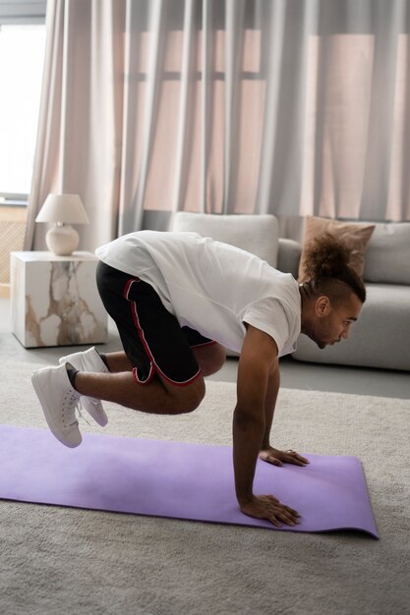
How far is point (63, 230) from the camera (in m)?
3.74
